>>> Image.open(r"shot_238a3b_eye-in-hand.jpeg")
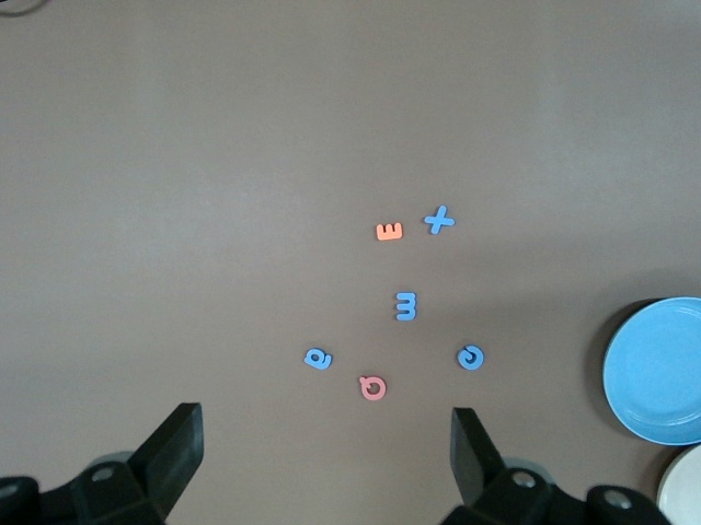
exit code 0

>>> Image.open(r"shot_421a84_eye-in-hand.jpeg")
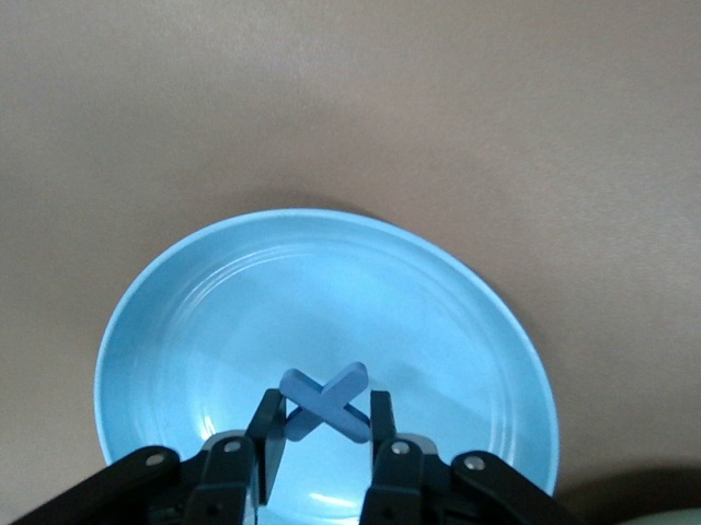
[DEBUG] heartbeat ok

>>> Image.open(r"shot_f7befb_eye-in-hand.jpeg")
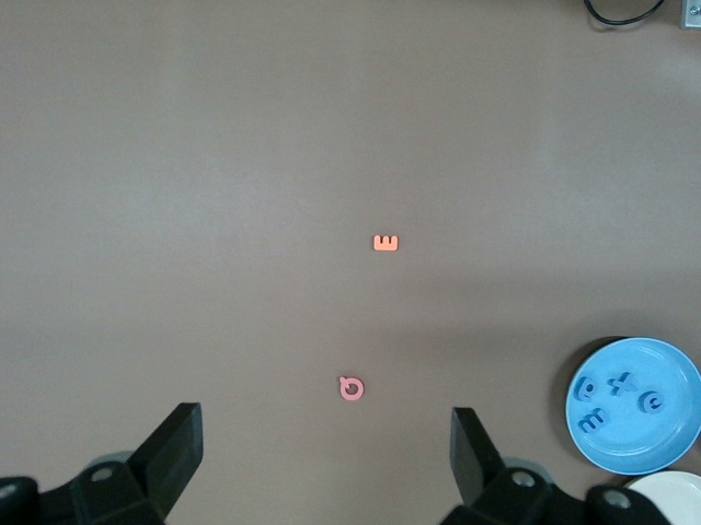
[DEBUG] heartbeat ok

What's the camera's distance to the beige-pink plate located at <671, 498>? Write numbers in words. sixty-two centimetres
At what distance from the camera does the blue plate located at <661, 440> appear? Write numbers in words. sixty-two centimetres
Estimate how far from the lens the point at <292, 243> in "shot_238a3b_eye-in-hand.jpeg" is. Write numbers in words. fifty-seven centimetres
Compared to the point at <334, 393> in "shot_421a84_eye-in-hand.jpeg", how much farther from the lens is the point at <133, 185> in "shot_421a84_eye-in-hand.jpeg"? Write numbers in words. five centimetres
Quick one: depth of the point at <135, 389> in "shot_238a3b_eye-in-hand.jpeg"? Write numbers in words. fifty-nine centimetres
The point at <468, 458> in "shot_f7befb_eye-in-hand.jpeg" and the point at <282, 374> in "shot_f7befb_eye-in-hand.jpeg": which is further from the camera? the point at <282, 374> in "shot_f7befb_eye-in-hand.jpeg"
